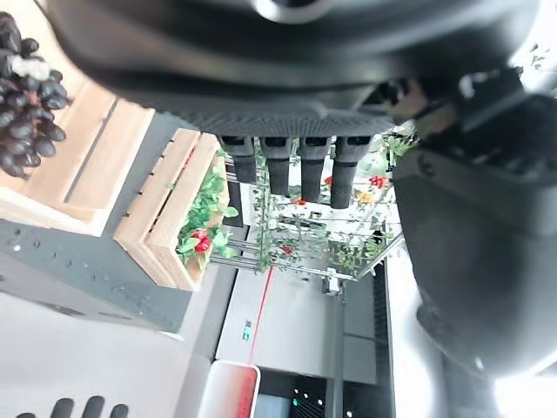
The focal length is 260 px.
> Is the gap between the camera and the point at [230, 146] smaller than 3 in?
nope
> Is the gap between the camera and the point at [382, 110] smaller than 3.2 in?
yep
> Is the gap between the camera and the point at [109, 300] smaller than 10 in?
nope
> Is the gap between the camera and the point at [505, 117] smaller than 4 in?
yep
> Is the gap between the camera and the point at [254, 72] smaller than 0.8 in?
nope
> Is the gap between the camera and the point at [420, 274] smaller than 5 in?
yep
